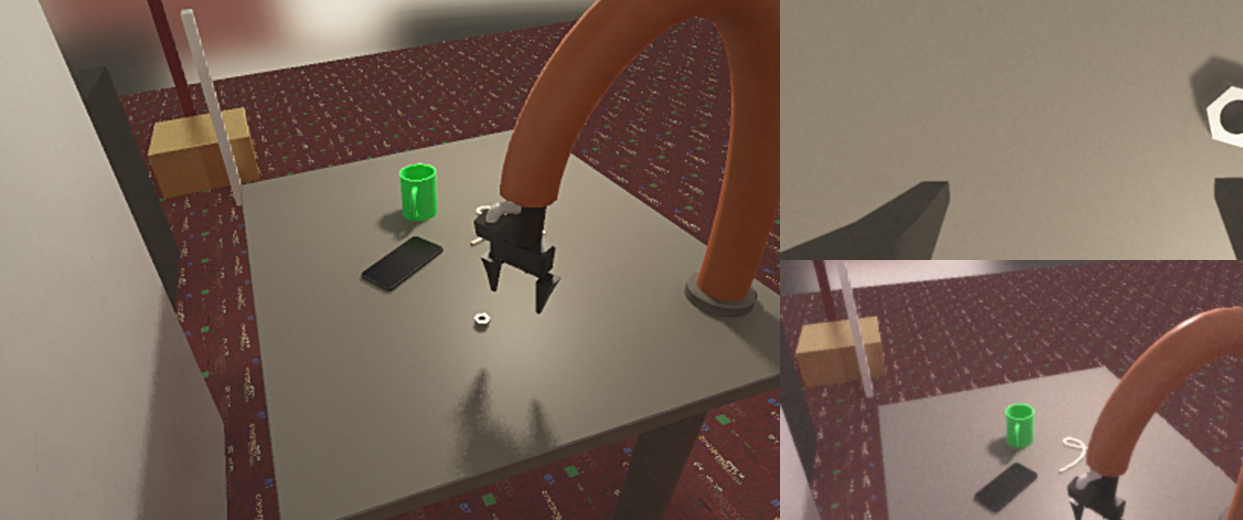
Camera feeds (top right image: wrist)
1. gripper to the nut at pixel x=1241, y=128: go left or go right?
right
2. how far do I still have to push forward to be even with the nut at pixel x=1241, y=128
approximately 0.069 m
